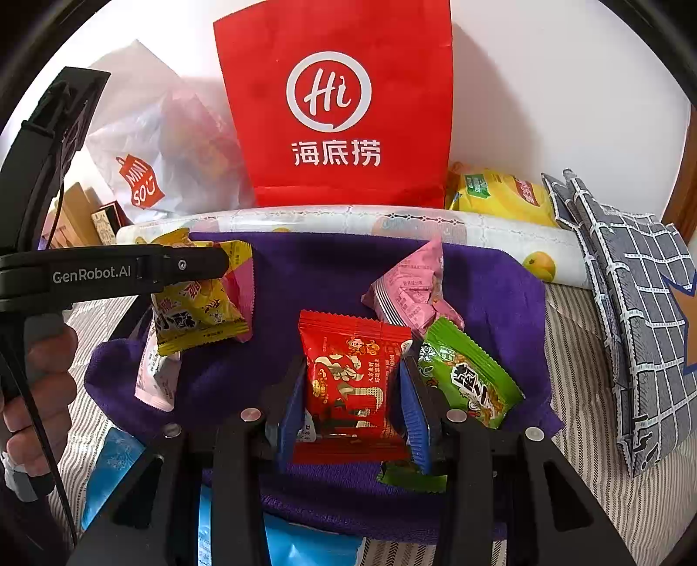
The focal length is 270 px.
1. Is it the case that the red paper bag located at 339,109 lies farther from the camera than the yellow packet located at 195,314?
Yes
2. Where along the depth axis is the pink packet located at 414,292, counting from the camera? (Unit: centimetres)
15.0
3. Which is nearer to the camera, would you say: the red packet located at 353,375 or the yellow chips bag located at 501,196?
red packet
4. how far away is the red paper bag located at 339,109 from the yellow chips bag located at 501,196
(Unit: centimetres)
19.1
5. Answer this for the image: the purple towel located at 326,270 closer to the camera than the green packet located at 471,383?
No
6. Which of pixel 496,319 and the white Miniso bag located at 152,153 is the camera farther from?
white Miniso bag located at 152,153
